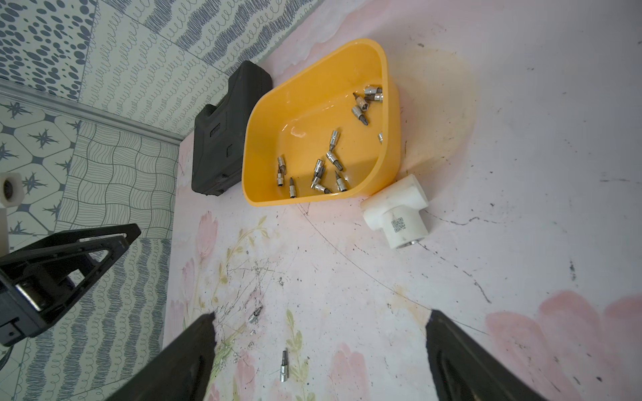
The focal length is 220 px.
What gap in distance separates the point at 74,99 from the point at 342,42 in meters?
0.760

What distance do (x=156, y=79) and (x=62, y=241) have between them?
474 millimetres

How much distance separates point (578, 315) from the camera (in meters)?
0.157

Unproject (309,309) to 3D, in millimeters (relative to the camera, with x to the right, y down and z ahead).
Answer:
(-12, 149, 314)

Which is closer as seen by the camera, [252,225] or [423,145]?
[423,145]

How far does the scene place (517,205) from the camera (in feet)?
0.613

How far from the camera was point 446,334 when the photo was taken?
0.266 ft

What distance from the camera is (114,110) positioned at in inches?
26.34

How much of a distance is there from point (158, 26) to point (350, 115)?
0.448m

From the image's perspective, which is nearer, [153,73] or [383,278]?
[383,278]

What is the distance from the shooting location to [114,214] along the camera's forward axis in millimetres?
663

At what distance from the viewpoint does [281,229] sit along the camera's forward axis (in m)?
0.377

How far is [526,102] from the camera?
0.192 meters

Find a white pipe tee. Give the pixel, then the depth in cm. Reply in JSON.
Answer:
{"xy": [395, 212], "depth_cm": 21.6}

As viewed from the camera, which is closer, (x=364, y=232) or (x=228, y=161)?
(x=364, y=232)

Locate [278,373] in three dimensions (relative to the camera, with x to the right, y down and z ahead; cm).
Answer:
(-5.9, 24.8, 33.5)

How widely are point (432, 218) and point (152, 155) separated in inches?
34.70

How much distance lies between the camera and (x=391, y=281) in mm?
245
